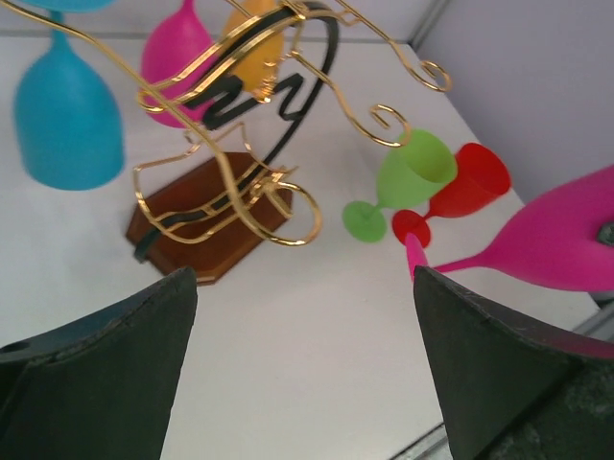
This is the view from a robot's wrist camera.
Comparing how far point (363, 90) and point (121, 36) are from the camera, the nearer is point (121, 36).
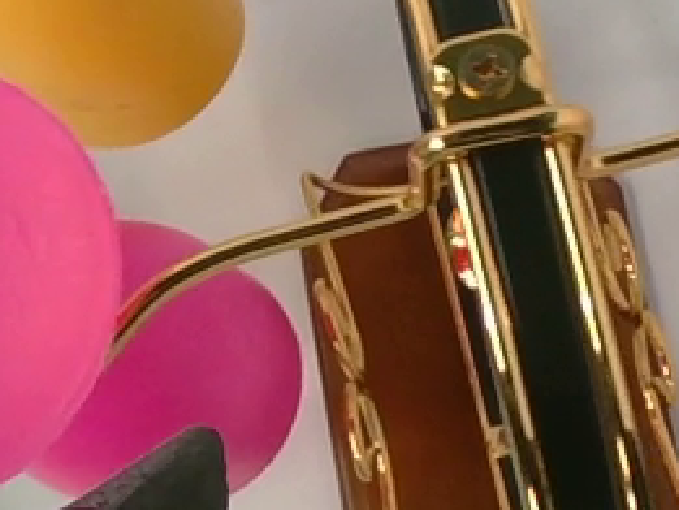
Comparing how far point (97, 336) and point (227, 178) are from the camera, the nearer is point (97, 336).
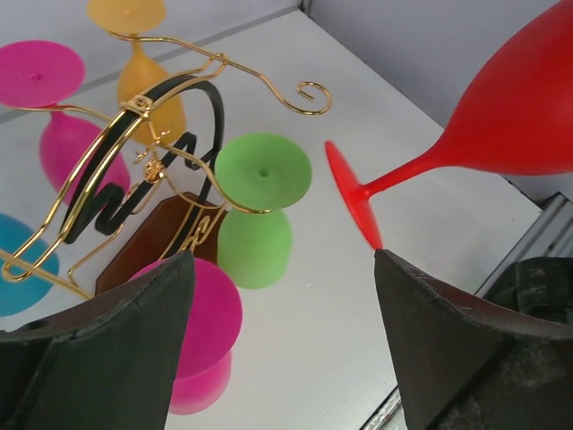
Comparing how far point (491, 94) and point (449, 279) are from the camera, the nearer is point (491, 94).
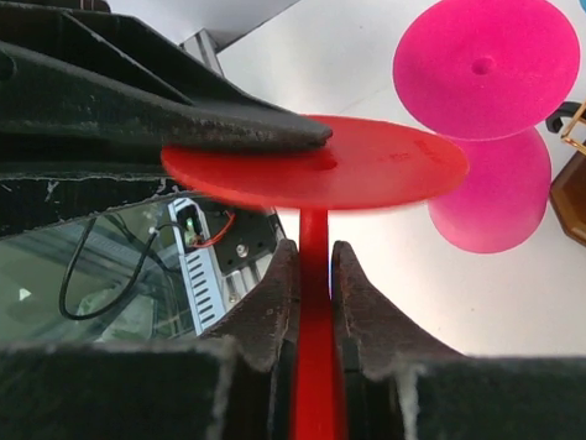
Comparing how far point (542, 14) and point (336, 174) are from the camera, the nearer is point (336, 174).
